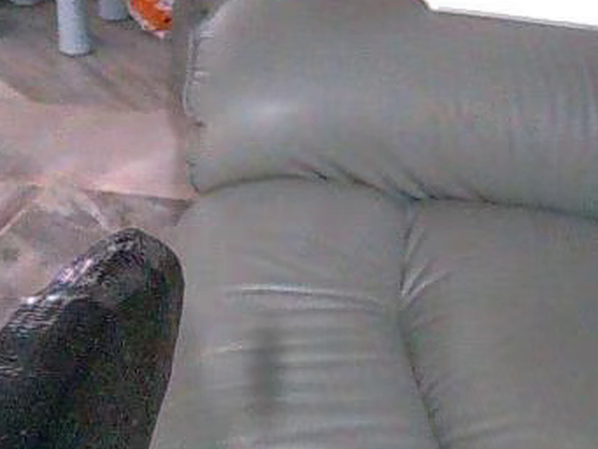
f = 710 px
Depth check: which is nearer the camera, the point at 372,193 or the point at 416,442? Tell me briefly. The point at 416,442 is nearer.
how much further back is the point at 228,48 compared to the point at 242,439
[m] Tell me briefly. Estimated 0.230 metres.
How far back from the lens is the point at 67,397, in m? Tell me briefly. It's 0.068 metres away.
What's the distance to the point at 302,190 from the camera position, in m? Tell me briefly. About 0.712 metres from the camera.
what is distance of the point at 125,199 to the camera
[m] Tell me briefly. Its depth is about 1.436 metres.
If you measured straight from the point at 125,199 to the point at 242,439 with a ruler, what would you get, in m? Tell me briefly. About 0.993 metres apart.
The point at 302,190 and the point at 372,193: distance, in m? Tell me briefly. About 0.078 metres apart.
